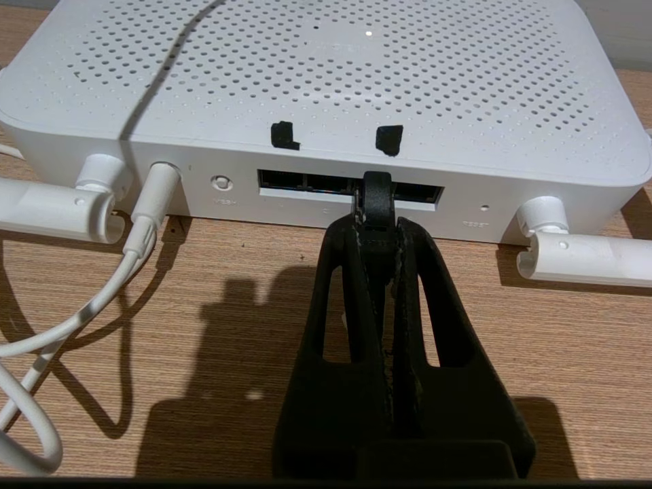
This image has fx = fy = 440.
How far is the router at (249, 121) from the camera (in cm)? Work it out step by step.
True span ≈ 21.4 cm
Opposite edges: (1, 121), (639, 121)
Span in pixels = 639 − 1 = 638 px
Distance from the camera = focal length × true span ÷ span in pixels = 440 × 21.4 ÷ 638 = 14.8 cm
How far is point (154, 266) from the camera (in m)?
0.16
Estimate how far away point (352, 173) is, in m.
0.14
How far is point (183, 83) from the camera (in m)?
0.15
